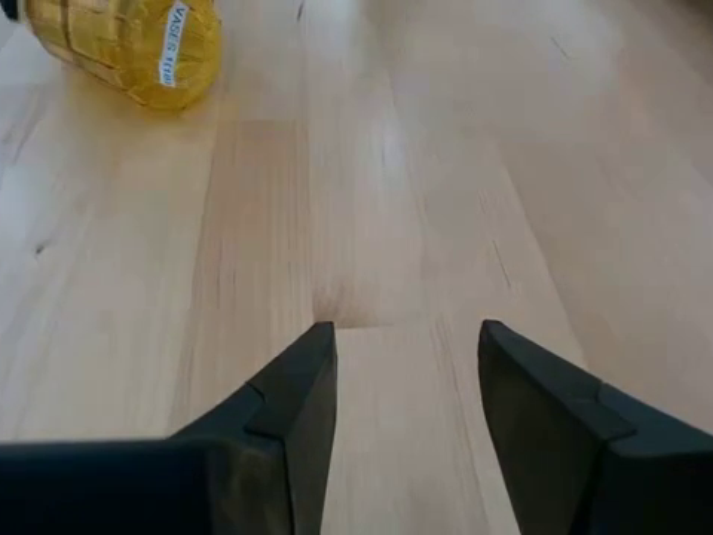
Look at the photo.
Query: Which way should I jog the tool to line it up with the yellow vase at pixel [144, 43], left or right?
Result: left
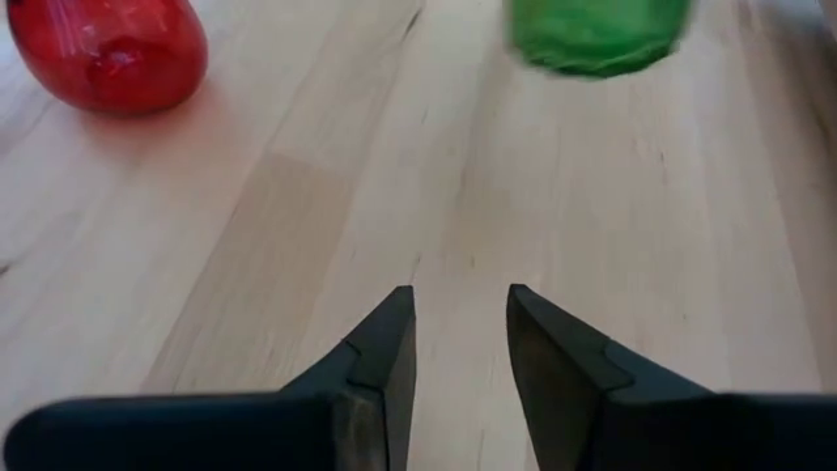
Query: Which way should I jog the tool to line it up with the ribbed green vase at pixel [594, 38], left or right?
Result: right
